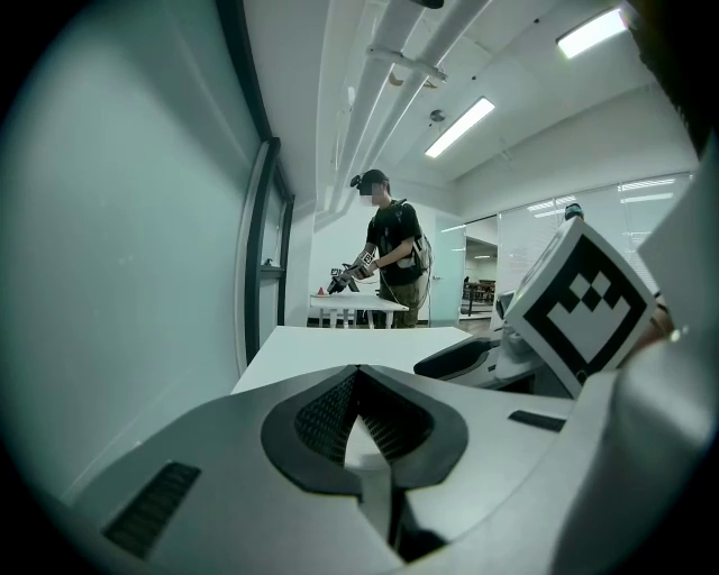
Q1. Checking: how far is point (498, 253) from my camera right now? Use m. Just the number.
A1. 2.63

Q2. Which has the lower depth value, point (209, 258) or point (224, 386)?
A2. point (209, 258)

Q3. I'd like to know the distance between point (355, 299) and point (224, 386). Use m. Just the number.
A3. 1.00

Q4. what depth is point (495, 182) at
Use m. Just the number.
A4. 2.43

Q5. I need to know: is point (355, 299) nearer the camera than point (485, 191) is? (Y/N)
A5. Y

Q6. How far does the camera sit from point (285, 277)? Use m. Just the number.
A6. 1.83

